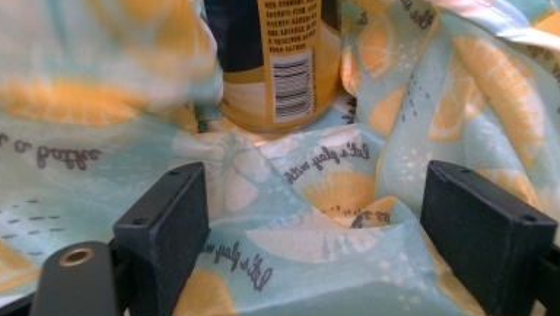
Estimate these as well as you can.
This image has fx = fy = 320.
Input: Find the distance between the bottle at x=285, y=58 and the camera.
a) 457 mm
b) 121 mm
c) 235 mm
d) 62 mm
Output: b
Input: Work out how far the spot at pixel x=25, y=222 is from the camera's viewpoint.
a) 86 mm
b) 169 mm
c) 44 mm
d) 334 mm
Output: a
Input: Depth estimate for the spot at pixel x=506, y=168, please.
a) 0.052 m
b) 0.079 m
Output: b
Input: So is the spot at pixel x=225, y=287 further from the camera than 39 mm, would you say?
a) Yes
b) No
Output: a
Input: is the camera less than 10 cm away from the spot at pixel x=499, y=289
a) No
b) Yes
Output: b
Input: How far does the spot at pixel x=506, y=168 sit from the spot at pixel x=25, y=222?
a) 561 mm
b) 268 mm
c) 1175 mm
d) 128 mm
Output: d
